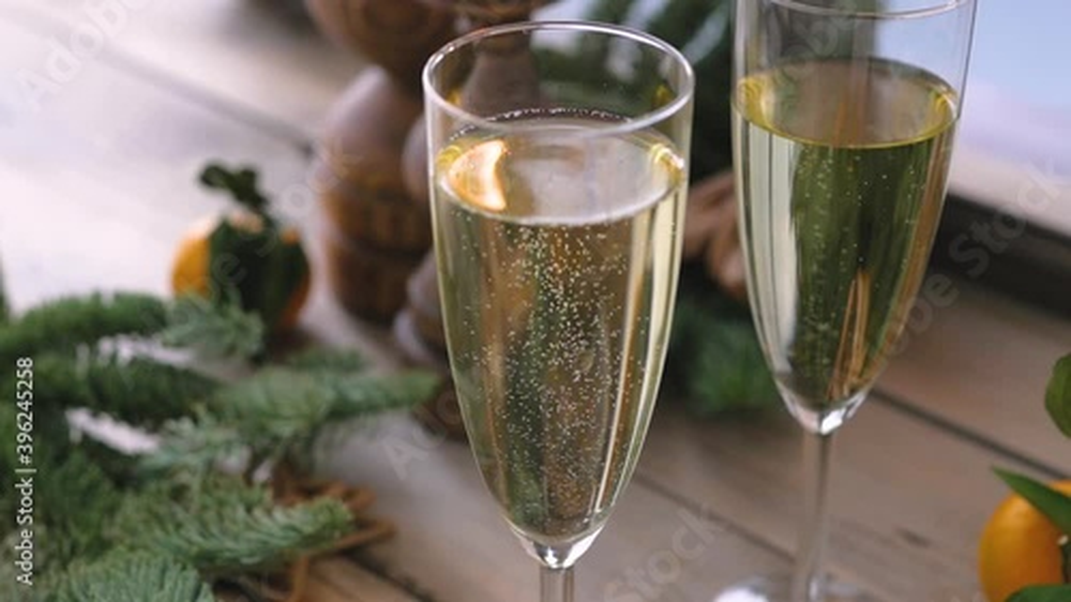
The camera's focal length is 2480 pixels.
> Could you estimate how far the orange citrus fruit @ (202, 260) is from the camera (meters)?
0.838
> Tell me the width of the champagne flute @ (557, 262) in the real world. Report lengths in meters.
0.058
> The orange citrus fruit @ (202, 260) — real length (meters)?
0.046
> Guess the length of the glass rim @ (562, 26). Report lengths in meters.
0.066
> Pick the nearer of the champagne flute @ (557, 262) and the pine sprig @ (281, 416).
champagne flute
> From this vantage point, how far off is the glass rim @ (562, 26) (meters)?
0.625
